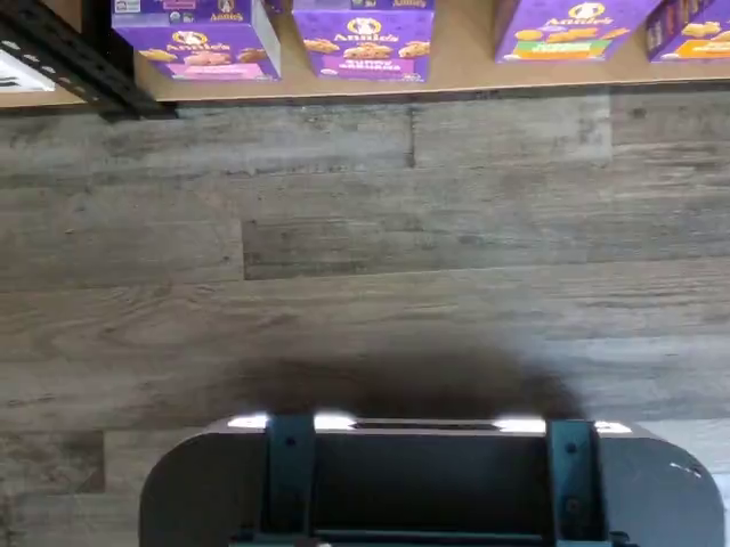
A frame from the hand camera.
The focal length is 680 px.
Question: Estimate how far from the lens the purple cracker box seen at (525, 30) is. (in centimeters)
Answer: That's 75.4 cm.

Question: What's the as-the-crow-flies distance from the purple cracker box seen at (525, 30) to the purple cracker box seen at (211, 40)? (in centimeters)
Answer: My estimate is 33.6 cm.

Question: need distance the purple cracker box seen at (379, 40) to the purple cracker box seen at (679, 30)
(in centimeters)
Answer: I'd say 34.1 cm.

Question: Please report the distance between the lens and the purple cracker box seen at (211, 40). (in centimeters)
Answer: Looks like 71.3 cm.

